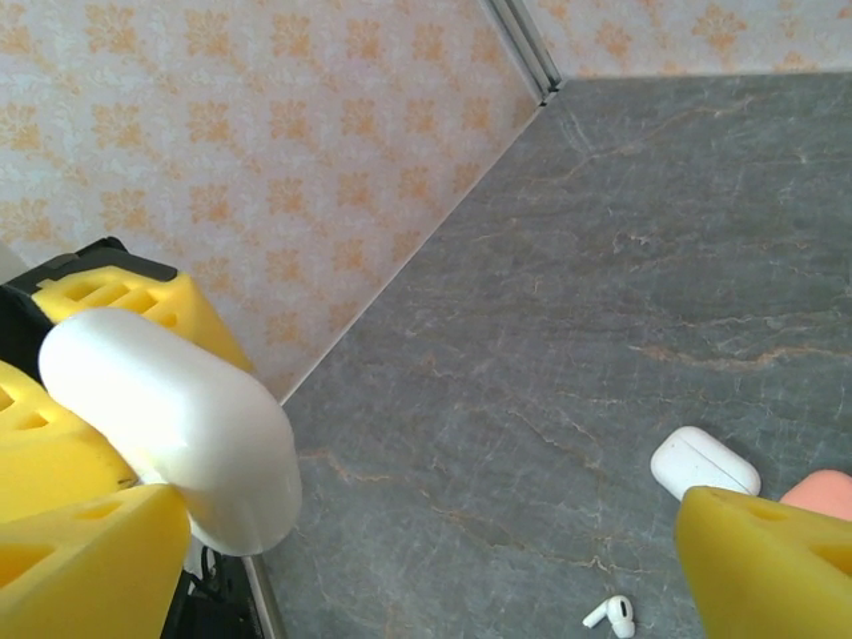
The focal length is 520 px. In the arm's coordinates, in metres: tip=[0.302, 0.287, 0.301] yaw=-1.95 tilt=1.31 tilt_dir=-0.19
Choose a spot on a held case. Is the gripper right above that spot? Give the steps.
Held case: pixel (173, 426)
Where the gripper would land: below the picture
Gap right in the picture ~ -0.024 m
Gap up in the picture ~ 0.006 m
Picture right, in the arm's axes = (cos(yaw), sin(yaw)) = (cos(-1.95), sin(-1.95)) = (-0.370, -0.929)
Picture up, in the arm's axes = (-sin(yaw), cos(yaw)) = (0.929, -0.370)
Move = gap right * picture right + gap up * picture up = -0.024 * (-0.370, -0.929) + 0.006 * (0.929, -0.370) = (0.014, 0.020) m
New position = tip + move = (0.302, 0.287) + (0.014, 0.020) = (0.316, 0.307) m
Distance to move = sqrt(0.014**2 + 0.020**2) = 0.024 m
Lined up (within 0.02 m)? 0.024 >= 0.02, so no
